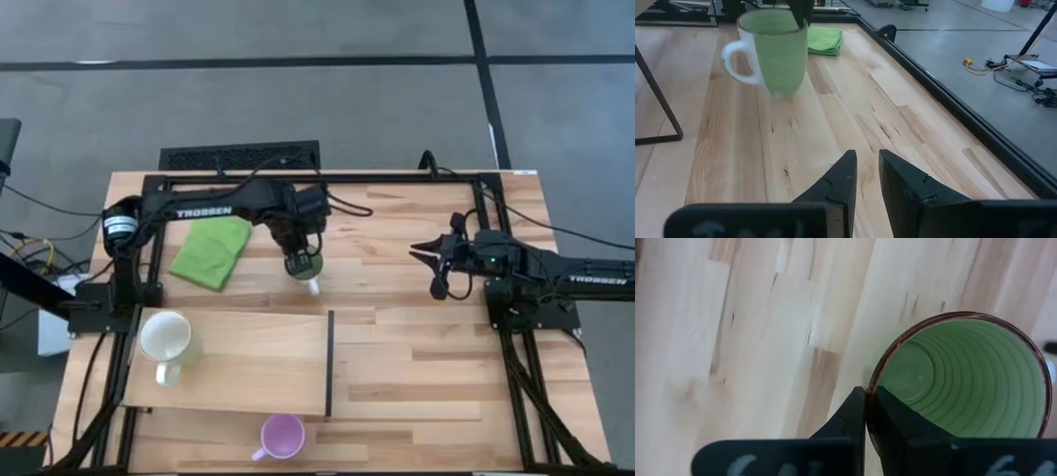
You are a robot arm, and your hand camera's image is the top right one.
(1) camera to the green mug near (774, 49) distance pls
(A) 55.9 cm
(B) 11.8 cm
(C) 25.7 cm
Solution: (C) 25.7 cm
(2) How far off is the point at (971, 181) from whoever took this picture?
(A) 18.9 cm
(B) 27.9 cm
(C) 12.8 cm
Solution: (B) 27.9 cm
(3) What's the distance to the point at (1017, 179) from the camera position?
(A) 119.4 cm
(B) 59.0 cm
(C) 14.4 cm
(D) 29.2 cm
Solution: (D) 29.2 cm
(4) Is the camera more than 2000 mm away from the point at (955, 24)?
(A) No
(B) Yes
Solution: (B) Yes
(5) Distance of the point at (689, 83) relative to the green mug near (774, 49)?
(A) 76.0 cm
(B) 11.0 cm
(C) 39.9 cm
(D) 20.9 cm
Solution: (D) 20.9 cm
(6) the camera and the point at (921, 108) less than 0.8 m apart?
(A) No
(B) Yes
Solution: (B) Yes
